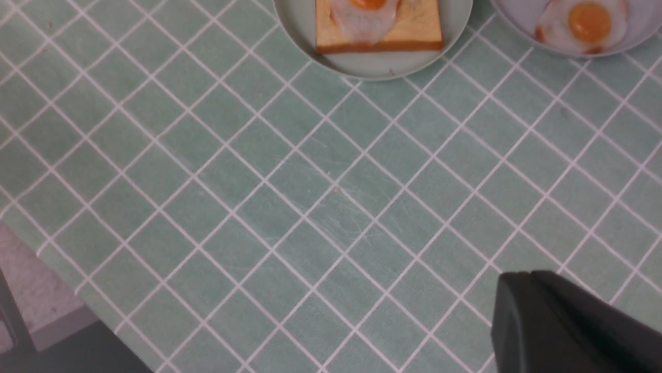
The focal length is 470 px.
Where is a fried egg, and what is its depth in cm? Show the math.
Position in the image: (582, 25)
Endpoints: (536, 27), (627, 27)
Size in the image = 627 - 536 = 91 px
Actual size ≈ 8.7 cm
Depth = focal length × actual size / size in the image = 470 × 8.7 / 91 = 44.9 cm
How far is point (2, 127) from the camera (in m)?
0.435
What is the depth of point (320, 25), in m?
0.436
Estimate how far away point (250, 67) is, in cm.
45.0
